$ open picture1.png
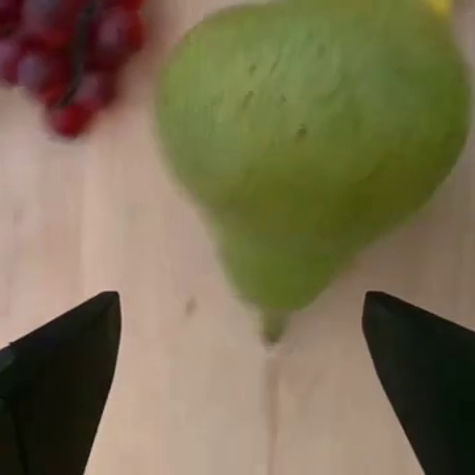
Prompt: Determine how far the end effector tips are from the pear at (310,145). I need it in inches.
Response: 1.8 inches

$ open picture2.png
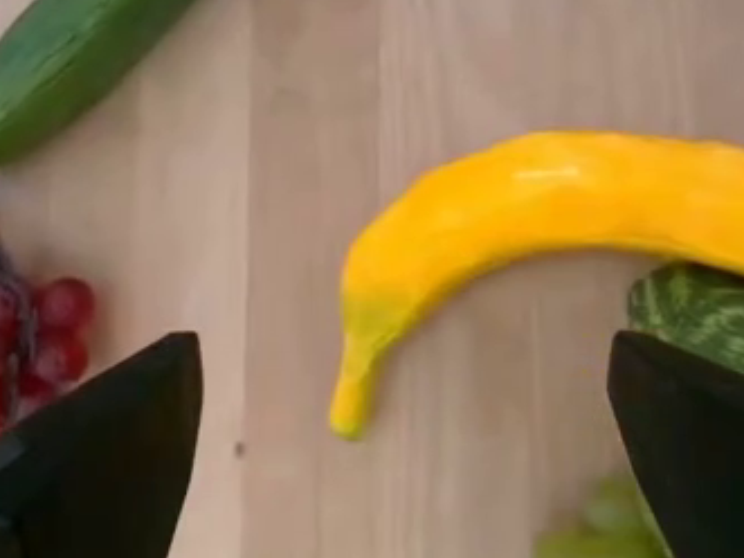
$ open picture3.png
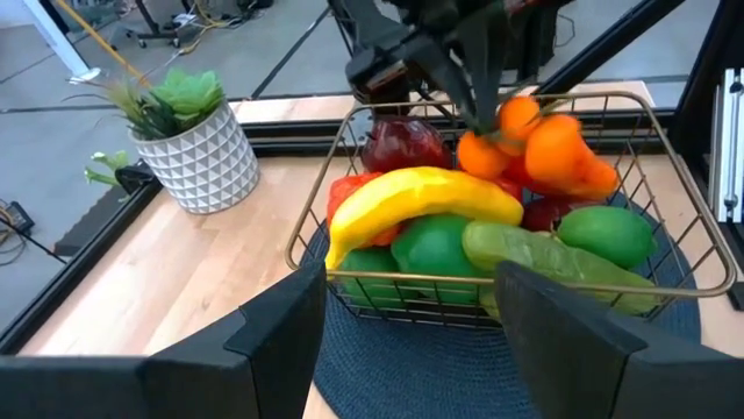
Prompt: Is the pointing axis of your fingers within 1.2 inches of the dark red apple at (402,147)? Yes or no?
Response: yes

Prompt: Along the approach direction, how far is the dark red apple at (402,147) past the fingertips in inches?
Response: 9.9 inches

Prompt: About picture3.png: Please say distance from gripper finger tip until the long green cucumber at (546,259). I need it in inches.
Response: 6.4 inches

